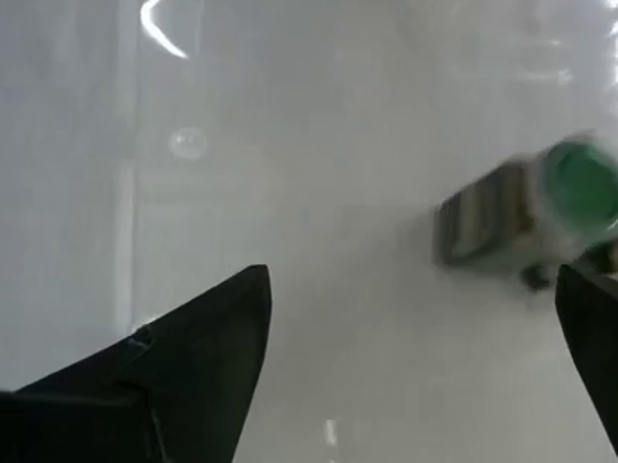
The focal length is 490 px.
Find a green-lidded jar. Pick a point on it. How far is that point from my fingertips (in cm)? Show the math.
Where the fingertips would meet: at (426, 293), depth ≈ 10.9 cm
Green-lidded jar: at (550, 208), depth ≈ 19.4 cm
Forward = object depth - fingertip depth = 19.4 - 10.9 = 8.5 cm
Right of the fingertips ≈ 5.8 cm
Down from the fingertips ≈ -1.9 cm
Total distance = √(forward² + right² + down²) = √(8.5² + 5.8² + (-1.9)²) = 10.5 cm
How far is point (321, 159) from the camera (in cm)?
27.6
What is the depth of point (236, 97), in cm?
27.0
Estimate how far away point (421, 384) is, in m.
0.259
